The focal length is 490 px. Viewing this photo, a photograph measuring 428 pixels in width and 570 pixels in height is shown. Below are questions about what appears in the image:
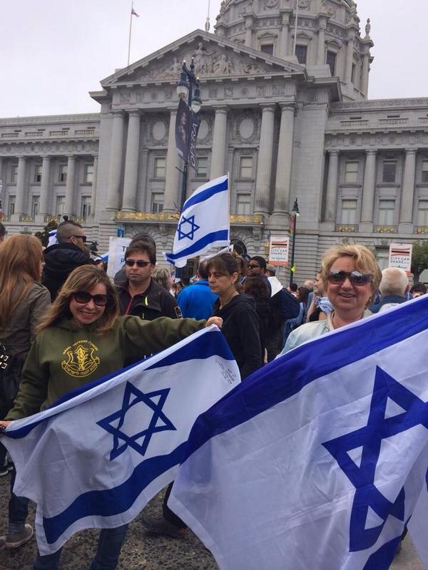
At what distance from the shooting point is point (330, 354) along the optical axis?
7.34 ft

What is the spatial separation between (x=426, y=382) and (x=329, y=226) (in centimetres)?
4134

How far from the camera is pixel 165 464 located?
9.10ft

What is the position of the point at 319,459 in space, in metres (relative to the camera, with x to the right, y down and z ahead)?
(0.45, 0.75, 2.10)

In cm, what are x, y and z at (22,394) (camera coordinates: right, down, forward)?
(-110, 63, 279)

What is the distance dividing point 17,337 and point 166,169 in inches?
1647

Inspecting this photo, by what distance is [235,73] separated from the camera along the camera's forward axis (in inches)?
1640

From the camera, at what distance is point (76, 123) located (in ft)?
166

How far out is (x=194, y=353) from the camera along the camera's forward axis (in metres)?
2.86

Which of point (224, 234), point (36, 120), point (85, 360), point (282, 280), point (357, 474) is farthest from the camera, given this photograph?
point (36, 120)

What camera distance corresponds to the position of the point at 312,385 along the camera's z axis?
7.22 ft

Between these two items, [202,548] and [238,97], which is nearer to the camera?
[202,548]

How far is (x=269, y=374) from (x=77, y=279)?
4.17 ft

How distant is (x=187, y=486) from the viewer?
2.39m

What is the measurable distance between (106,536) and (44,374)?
94cm

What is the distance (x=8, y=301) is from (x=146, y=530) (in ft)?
6.09

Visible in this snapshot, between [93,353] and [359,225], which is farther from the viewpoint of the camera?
[359,225]

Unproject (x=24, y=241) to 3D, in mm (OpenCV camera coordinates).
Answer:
(-1276, -296, 3285)

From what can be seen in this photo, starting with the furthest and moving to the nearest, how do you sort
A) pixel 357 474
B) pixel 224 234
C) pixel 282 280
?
pixel 282 280
pixel 224 234
pixel 357 474

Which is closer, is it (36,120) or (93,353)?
(93,353)

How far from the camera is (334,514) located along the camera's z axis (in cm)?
200

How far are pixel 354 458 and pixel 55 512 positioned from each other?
1593mm

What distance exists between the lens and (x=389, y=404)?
2082 mm
